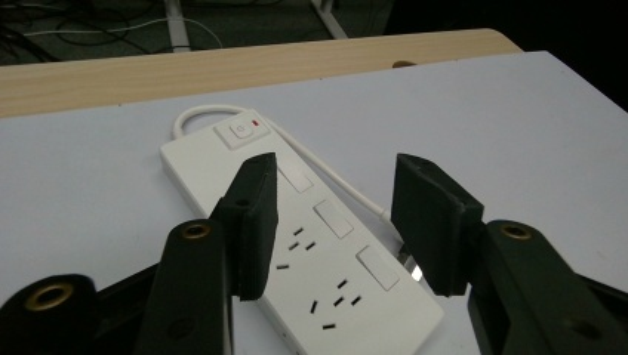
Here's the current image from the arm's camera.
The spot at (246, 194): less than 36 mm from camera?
Nope.
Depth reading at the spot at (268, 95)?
The depth of the spot at (268, 95) is 328 mm.
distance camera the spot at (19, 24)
The photo places the spot at (19, 24) at a depth of 1267 mm.
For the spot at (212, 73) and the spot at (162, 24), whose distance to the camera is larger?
Of the spot at (212, 73) and the spot at (162, 24), the one farther from the camera is the spot at (162, 24).
